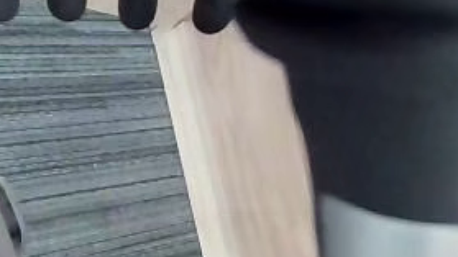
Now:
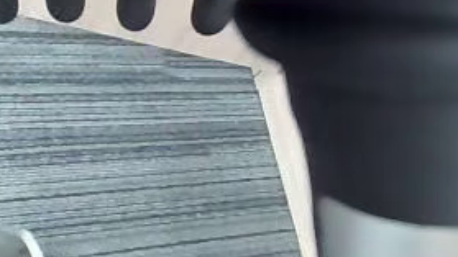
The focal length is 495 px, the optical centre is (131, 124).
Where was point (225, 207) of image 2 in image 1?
[121, 156]
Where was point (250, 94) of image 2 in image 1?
[147, 47]
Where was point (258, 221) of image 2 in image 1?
[151, 169]
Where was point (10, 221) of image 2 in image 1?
out of view
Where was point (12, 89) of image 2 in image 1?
out of view
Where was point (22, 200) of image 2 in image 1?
out of view
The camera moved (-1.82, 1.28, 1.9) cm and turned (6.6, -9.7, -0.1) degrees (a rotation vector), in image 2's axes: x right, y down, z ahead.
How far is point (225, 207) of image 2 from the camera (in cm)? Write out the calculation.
Match in image 1: (121, 156)
Lens distortion: small
Corrected for the turn = (121, 156) rotated by (-6.6, 9.7, 0.1) degrees = (206, 215)
Parallax in x = 206 - 225 = -19 px
Pixels from centre = 206 - 131 = 75 px
Depth = (focal length * move right - pixels from centre * move ahead) / parallax = (495 * (-1.82) - 75 * 1.9) / (-19) = (-900.9 - 142.5) / (-19) = -1043.4 / (-19) = 54.9 cm
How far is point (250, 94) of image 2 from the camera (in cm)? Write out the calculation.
Match in image 1: (147, 47)
Lens distortion: small
Corrected for the turn = (147, 47) rotated by (-6.6, 9.7, 0.1) degrees = (232, 104)
Parallax in x = 232 - 250 = -18 px
Pixels from centre = 232 - 131 = 101 px
Depth = (focal length * move right - pixels from centre * move ahead) / parallax = (495 * (-1.82) - 101 * 1.9) / (-18) = (-900.9 - 191.9) / (-18) = -1092.8 / (-18) = 60.7 cm
